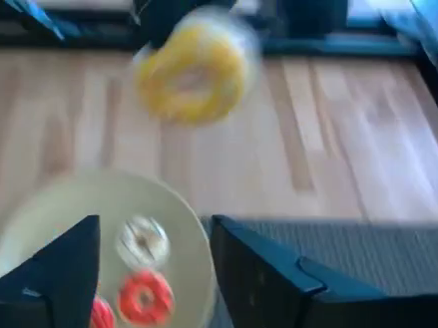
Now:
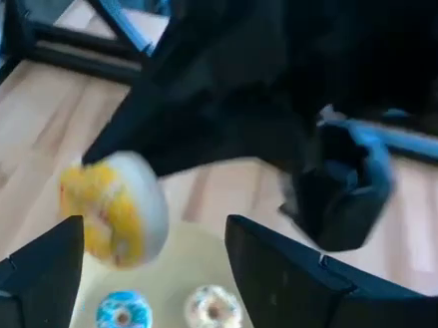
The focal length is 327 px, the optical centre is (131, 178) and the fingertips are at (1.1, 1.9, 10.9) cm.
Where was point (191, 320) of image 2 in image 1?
[122, 253]
